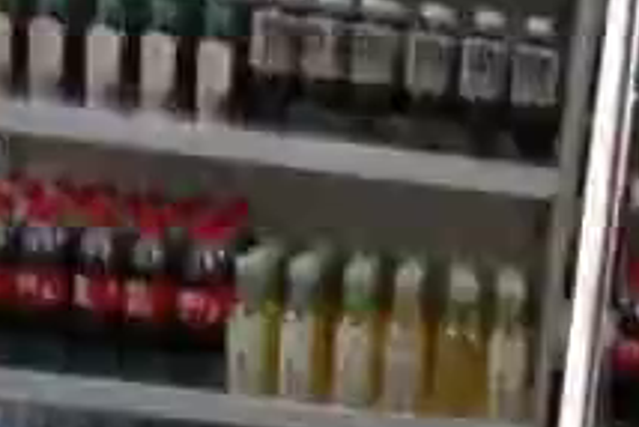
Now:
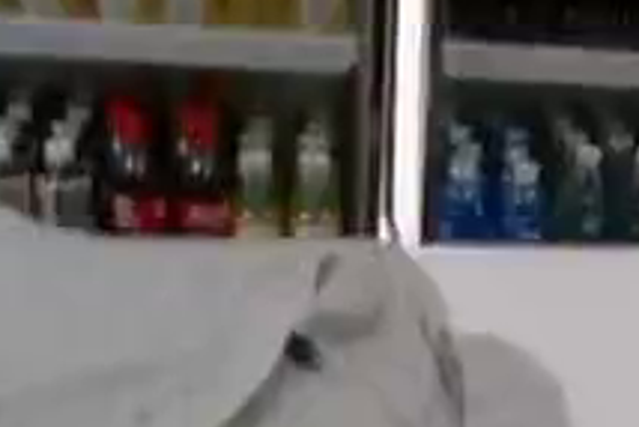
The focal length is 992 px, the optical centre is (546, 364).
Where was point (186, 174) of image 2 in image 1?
out of view
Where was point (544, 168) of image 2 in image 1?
out of view
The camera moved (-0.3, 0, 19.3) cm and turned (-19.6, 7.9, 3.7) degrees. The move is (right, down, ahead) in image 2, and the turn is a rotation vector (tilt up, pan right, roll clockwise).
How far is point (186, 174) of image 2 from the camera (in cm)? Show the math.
Match in image 1: out of view, so can't triangulate
Estimated depth ~ 116.6 cm
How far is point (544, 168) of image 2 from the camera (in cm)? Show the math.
Match in image 1: out of view, so can't triangulate
Estimated depth ~ 132.3 cm
